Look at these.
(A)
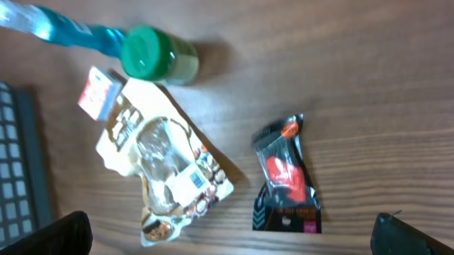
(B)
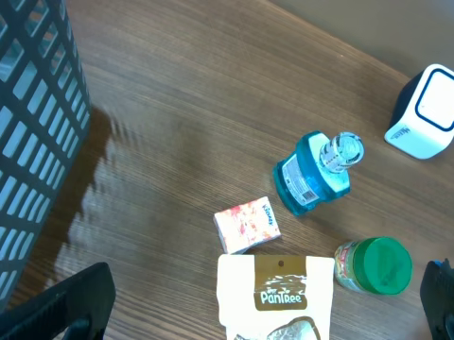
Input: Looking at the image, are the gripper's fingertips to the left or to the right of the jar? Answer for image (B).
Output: Left.
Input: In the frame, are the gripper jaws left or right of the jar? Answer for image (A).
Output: Right.
